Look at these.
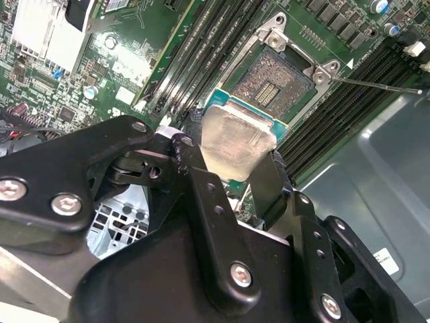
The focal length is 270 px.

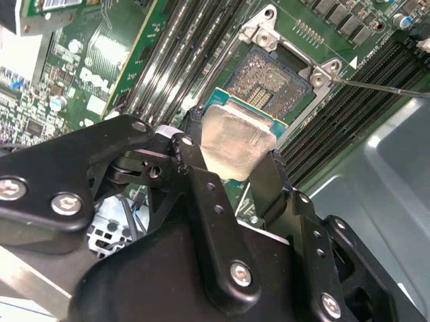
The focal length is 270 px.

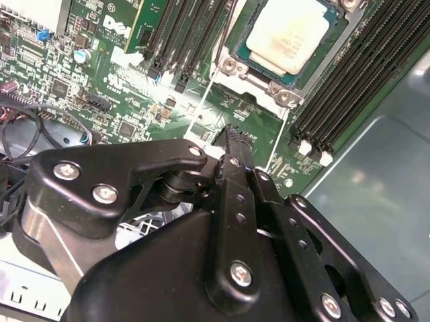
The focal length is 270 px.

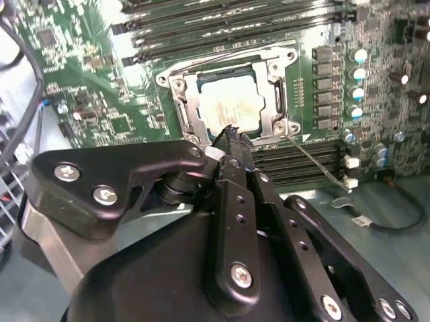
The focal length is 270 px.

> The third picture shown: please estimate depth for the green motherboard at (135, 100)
About 0.209 meters
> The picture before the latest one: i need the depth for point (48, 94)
About 0.209 meters
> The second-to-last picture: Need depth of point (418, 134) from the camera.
About 0.160 meters
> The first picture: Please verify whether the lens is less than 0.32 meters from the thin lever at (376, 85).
Yes
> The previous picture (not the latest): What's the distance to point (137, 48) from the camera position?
About 0.168 meters
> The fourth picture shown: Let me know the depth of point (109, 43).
About 0.189 meters
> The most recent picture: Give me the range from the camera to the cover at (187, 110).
About 0.204 meters
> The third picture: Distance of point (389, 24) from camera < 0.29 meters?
Yes
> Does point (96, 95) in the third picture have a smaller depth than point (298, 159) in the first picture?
Yes
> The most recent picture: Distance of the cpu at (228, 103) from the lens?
About 0.198 meters
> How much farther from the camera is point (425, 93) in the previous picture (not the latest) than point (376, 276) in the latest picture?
0.079 meters
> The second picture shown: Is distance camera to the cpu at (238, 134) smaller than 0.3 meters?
Yes
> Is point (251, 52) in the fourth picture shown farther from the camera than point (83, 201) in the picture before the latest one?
Yes
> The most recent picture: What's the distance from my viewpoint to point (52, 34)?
About 0.188 meters
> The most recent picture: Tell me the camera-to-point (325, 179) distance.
About 0.233 meters
